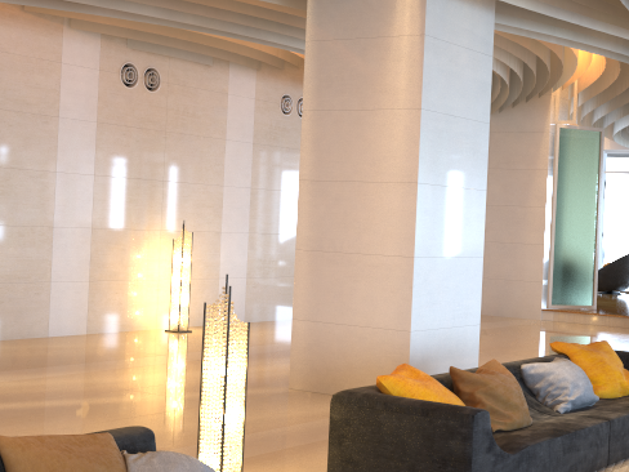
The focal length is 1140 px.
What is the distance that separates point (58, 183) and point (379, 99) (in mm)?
5353

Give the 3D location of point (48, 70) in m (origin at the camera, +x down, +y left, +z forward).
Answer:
(-1.94, 3.10, 13.54)

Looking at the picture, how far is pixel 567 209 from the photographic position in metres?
19.6

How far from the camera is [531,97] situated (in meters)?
19.0

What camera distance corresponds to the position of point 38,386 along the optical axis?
9.90 metres

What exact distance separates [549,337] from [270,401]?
7.83 meters

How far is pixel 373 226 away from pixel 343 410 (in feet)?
12.4

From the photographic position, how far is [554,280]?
64.1 feet

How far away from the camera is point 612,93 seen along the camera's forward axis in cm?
1834

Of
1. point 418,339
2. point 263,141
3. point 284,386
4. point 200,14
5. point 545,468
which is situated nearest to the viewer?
point 545,468

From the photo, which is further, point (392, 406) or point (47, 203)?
point (47, 203)

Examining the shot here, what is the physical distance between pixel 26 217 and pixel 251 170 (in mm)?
4111

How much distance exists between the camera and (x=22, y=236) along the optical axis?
1335 centimetres

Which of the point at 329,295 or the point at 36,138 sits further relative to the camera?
the point at 36,138

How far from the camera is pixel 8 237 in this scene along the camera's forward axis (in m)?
13.2

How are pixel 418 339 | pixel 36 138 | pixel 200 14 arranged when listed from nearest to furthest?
pixel 418 339
pixel 200 14
pixel 36 138

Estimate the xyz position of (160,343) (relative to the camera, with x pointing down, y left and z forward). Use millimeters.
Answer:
(1257, 1793, 13519)

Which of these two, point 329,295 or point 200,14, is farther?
point 200,14

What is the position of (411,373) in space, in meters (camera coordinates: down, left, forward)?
(0.80, -0.57, 6.69)

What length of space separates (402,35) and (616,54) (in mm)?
4055

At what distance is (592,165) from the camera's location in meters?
19.8

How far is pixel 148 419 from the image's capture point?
8497 millimetres

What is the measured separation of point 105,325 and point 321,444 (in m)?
7.17
